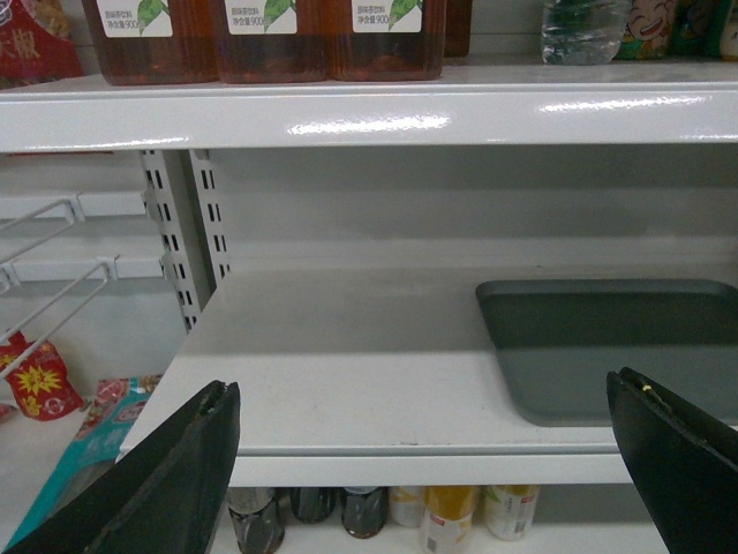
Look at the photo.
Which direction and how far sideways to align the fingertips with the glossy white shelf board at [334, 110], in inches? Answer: 1.2in left
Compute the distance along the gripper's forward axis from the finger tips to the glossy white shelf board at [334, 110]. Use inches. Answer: 7.0in
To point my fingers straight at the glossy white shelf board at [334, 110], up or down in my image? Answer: up
